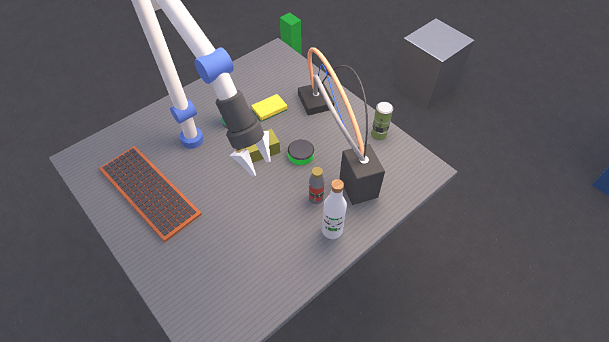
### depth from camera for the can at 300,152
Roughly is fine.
Roughly 1.4 m.

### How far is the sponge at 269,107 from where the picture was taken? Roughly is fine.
Roughly 1.5 m.

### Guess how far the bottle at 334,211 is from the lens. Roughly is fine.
Roughly 1.1 m.

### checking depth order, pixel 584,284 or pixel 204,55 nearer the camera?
Pixel 204,55.

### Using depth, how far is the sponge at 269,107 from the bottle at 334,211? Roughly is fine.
Roughly 0.5 m.

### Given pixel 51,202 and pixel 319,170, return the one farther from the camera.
Pixel 51,202.

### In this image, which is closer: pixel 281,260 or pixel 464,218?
Pixel 281,260.

